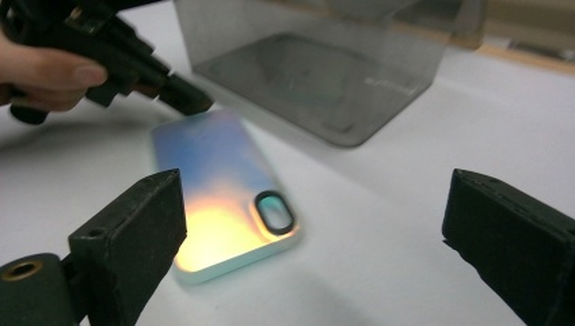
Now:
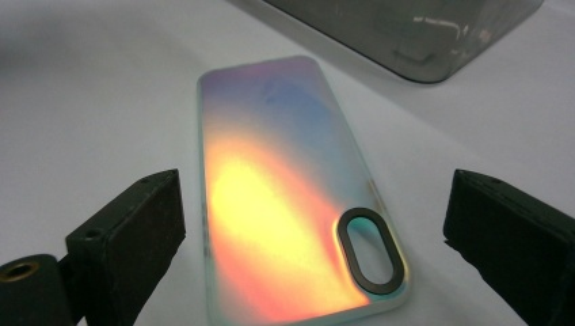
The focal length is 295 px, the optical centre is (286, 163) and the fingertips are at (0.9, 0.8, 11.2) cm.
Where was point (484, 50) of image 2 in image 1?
[391, 119]
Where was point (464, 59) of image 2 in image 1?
[376, 125]
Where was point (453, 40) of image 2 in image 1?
[367, 112]
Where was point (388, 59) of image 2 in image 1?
[320, 129]
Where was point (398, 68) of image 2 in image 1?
[326, 136]
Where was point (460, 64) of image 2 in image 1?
[374, 130]
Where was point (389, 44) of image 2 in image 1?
[320, 118]
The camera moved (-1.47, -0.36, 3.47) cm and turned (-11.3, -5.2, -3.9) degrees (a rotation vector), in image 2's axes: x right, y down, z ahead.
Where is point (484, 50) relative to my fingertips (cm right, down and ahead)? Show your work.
Same point in image 1: (391, 119)
Lens distortion: small
Without the rotation = (391, 119) rotated by (11.3, 5.2, 3.9) degrees = (434, 63)
Parallax in x = 434 - 484 = -50 px
Pixels from centre = 434 - 286 = 148 px
Depth = (focal length * move right - pixels from centre * move ahead) / parallax = (295 * (-1.47) - 148 * 3.47) / (-50) = (-433.65 - 513.56) / (-50) = -947.21 / (-50) = 18.9 cm
Right of the camera = (x - centre x) * depth / focal length = (484 - 286) * 18.9 / 295 = 12.7 cm
Down from the camera = (y - centre y) * depth / focal length = (50 - 163) * 18.9 / 295 = -7.2 cm
Offset = (right, down, depth) - fingertips = (12.7, -7.2, 18.9) - (0.9, 0.8, 11.2) = (11.8, -8.0, 7.7) cm
Would closing now pinch that exact spot? no
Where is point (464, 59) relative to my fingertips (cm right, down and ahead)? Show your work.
Same point in image 1: (376, 125)
Lens distortion: small
Without the rotation = (376, 125) rotated by (11.3, 5.2, 3.9) degrees = (416, 69)
Parallax in x = 416 - 464 = -48 px
Pixels from centre = 416 - 286 = 130 px
Depth = (focal length * move right - pixels from centre * move ahead) / parallax = (295 * (-1.47) - 130 * 3.47) / (-48) = (-433.65 - 451.1) / (-48) = -884.75 / (-48) = 18.4 cm
Right of the camera = (x - centre x) * depth / focal length = (464 - 286) * 18.4 / 295 = 11.1 cm
Down from the camera = (y - centre y) * depth / focal length = (59 - 163) * 18.4 / 295 = -6.5 cm
Offset = (right, down, depth) - fingertips = (11.1, -6.5, 18.4) - (0.9, 0.8, 11.2) = (10.2, -7.3, 7.2) cm
Would closing now pinch that exact spot? no
